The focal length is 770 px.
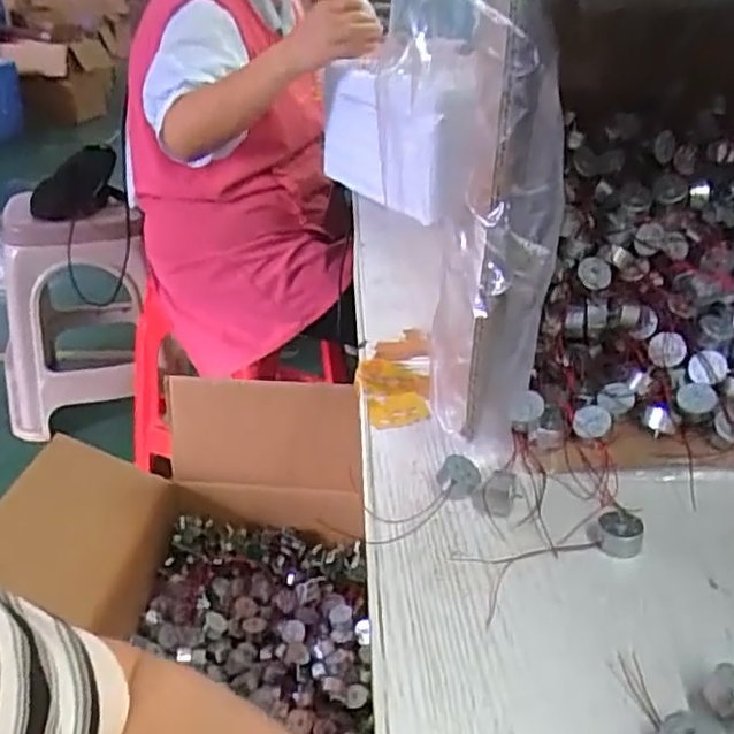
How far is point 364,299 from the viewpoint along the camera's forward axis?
0.755 m

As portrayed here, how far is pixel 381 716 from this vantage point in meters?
0.333

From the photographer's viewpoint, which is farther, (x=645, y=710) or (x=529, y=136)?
(x=529, y=136)

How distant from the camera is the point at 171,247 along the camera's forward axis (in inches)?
54.31

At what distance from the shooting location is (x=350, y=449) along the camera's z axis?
821 mm

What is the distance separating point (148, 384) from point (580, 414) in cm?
126.3

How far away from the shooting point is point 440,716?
32.6 cm

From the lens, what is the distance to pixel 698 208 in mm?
543

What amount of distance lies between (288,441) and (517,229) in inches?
19.13

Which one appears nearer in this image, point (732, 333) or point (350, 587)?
point (732, 333)

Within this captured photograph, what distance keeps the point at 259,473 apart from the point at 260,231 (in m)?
0.569

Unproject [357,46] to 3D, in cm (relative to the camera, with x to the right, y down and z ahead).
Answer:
(-1.3, -42.2, 101.0)

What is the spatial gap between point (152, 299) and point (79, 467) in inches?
26.09

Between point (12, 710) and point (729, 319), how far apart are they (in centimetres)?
47.6

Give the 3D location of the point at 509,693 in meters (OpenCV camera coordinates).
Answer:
(0.061, 0.141, 0.331)

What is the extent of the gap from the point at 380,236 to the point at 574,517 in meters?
0.571

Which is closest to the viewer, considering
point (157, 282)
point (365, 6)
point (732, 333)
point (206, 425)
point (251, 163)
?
point (732, 333)

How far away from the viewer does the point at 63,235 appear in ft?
5.409

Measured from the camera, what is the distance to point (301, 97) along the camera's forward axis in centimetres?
130.7

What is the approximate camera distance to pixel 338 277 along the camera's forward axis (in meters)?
1.274

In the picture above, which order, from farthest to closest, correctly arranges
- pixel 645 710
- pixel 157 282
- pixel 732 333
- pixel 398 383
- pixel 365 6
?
pixel 157 282 → pixel 365 6 → pixel 398 383 → pixel 732 333 → pixel 645 710

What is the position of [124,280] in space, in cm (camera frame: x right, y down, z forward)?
(-56.2, -20.1, 177.9)

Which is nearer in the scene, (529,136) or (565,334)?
(529,136)
